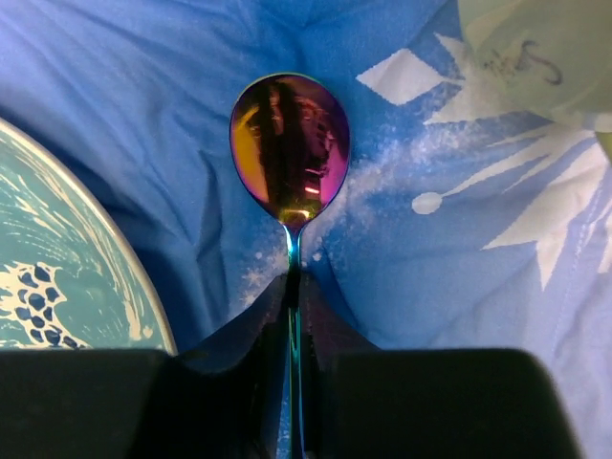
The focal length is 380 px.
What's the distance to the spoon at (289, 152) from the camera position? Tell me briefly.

The depth is 0.115 metres.

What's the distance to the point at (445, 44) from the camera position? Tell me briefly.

The depth is 0.115 metres.

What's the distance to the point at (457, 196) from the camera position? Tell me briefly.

The depth is 0.128 metres.

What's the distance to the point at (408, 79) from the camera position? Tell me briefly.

The depth is 0.119 metres.

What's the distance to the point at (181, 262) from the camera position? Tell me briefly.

The depth is 0.142 metres.

